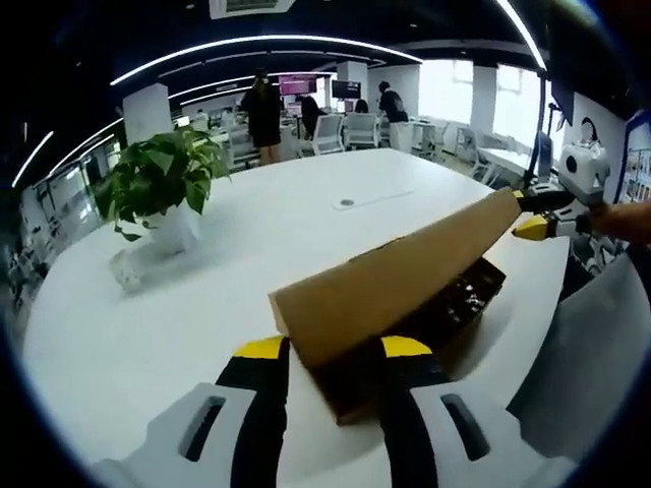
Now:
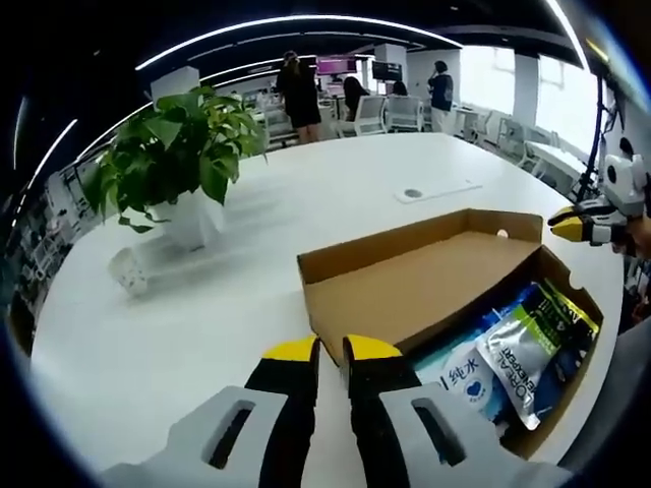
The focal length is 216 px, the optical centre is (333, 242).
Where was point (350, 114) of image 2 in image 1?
[307, 134]
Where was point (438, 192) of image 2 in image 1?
[371, 200]
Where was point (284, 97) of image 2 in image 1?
[248, 118]
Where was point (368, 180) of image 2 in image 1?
[313, 195]
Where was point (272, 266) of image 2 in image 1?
[237, 260]
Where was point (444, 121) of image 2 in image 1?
[401, 135]
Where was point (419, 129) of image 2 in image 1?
[376, 145]
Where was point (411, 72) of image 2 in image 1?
[371, 89]
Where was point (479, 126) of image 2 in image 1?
[436, 138]
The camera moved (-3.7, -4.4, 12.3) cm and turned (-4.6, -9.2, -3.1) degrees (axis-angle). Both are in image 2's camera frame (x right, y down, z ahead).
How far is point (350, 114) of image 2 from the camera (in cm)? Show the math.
Match in image 1: (307, 134)
Lens distortion: too large to triangulate
Depth by eye ≈ 229.8 cm
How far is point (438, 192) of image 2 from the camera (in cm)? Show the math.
Match in image 1: (371, 200)
Lens distortion: too large to triangulate
Depth by eye ≈ 46.8 cm
